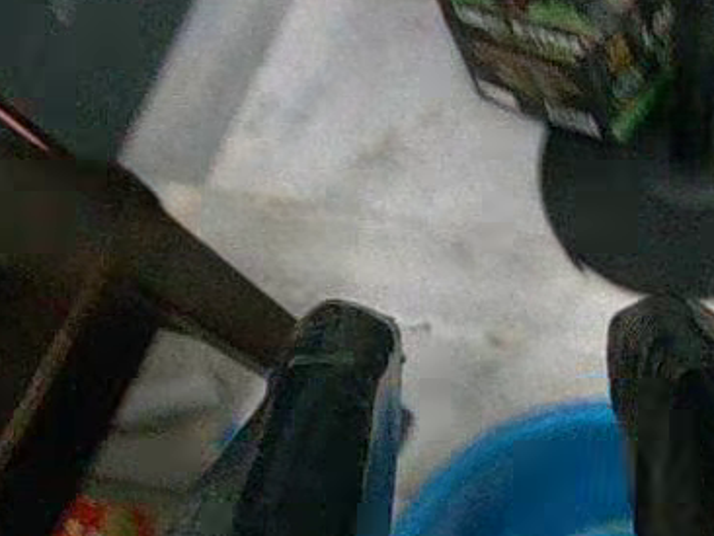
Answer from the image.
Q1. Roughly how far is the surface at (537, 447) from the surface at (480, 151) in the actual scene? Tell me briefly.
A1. Somewhere around 41.5 centimeters.

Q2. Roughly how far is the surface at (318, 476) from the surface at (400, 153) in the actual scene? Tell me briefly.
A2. Somewhere around 78.5 centimeters.

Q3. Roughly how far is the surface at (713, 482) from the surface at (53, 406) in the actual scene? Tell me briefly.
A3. Somewhere around 33.0 centimeters.

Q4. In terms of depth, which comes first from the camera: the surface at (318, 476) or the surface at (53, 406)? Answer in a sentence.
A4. The closer one is the surface at (318, 476).

